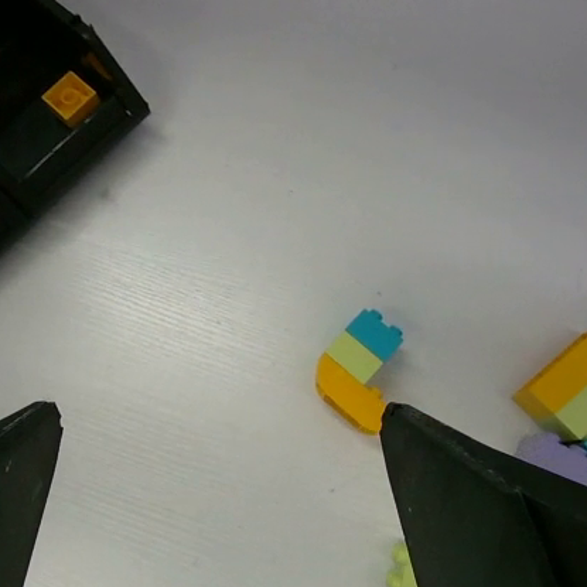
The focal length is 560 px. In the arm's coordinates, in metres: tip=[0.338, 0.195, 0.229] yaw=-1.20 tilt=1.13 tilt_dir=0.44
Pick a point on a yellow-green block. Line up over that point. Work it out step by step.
Yellow-green block: pixel (345, 350)
Where the gripper would land: (270, 462)
Error right in the picture ≈ 0.049 m
Error up in the picture ≈ 0.067 m
Picture right, in the arm's axes = (cos(yaw), sin(yaw)) = (cos(-1.20), sin(-1.20)) = (0.362, -0.932)
Picture up, in the arm's axes = (-sin(yaw), cos(yaw)) = (0.932, 0.362)
Move = error right * picture right + error up * picture up = 0.049 * (0.362, -0.932) + 0.067 * (0.932, 0.362) = (0.080, -0.021) m
New position = tip + move = (0.338, 0.195) + (0.080, -0.021) = (0.418, 0.174) m
Length of the move = sqrt(0.080^2 + (-0.021)^2) = 0.083 m
Already lined up (within 0.02 m)? 0.083 >= 0.02, so no
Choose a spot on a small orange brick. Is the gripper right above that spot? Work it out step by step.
Small orange brick: pixel (70, 98)
Where the gripper would land: (270, 462)
Error right in the picture ≈ -0.148 m
Error up in the picture ≈ 0.279 m
Picture right, in the arm's axes = (cos(yaw), sin(yaw)) = (cos(-1.20), sin(-1.20)) = (0.362, -0.932)
Picture up, in the arm's axes = (-sin(yaw), cos(yaw)) = (0.932, 0.362)
Move = error right * picture right + error up * picture up = -0.148 * (0.362, -0.932) + 0.279 * (0.932, 0.362) = (0.206, 0.239) m
New position = tip + move = (0.338, 0.195) + (0.206, 0.239) = (0.544, 0.434) m
Length of the move = sqrt(0.206^2 + 0.239^2) = 0.316 m
Lined up (within 0.02 m)? 0.316 >= 0.02, so no
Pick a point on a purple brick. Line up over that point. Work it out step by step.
Purple brick: pixel (543, 451)
Where the gripper would land: (270, 462)
Error right in the picture ≈ 0.158 m
Error up in the picture ≈ 0.003 m
Picture right, in the arm's axes = (cos(yaw), sin(yaw)) = (cos(-1.20), sin(-1.20)) = (0.362, -0.932)
Picture up, in the arm's axes = (-sin(yaw), cos(yaw)) = (0.932, 0.362)
Move = error right * picture right + error up * picture up = 0.158 * (0.362, -0.932) + 0.003 * (0.932, 0.362) = (0.060, -0.146) m
New position = tip + move = (0.338, 0.195) + (0.060, -0.146) = (0.398, 0.049) m
Length of the move = sqrt(0.060^2 + (-0.146)^2) = 0.158 m
Already lined up (within 0.02 m)? 0.158 >= 0.02, so no
